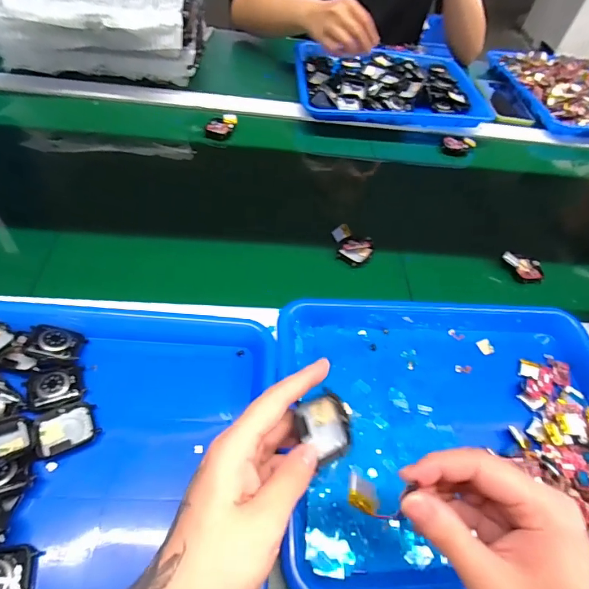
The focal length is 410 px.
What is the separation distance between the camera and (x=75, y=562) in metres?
0.288

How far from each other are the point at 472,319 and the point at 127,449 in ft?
1.243

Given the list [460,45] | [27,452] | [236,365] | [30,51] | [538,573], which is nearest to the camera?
[538,573]

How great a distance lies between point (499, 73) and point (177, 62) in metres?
0.656

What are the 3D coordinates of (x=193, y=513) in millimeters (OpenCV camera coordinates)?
(-52, 112, 208)

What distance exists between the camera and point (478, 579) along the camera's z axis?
204 mm

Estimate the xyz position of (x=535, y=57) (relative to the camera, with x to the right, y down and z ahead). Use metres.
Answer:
(0.513, -0.504, 0.861)

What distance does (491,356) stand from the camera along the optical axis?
16.80 inches

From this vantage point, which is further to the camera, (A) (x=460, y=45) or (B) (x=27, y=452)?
(A) (x=460, y=45)

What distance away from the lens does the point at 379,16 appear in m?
0.875

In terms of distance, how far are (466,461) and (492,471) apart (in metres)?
0.014

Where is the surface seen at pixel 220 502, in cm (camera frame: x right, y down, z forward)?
(-3.8, 10.7, 20.7)

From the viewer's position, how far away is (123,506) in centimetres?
31.4

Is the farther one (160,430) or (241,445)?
(160,430)

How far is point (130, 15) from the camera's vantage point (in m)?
0.587

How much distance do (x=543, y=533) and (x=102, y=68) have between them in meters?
0.780

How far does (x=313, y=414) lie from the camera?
0.906ft

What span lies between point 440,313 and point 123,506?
0.365 metres

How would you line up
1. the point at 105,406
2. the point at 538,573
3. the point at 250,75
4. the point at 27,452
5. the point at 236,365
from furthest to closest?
the point at 250,75
the point at 236,365
the point at 105,406
the point at 27,452
the point at 538,573

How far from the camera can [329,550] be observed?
0.301 metres

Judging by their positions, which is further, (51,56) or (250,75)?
(250,75)

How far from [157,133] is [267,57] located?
28.5 cm

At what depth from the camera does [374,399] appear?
0.376m
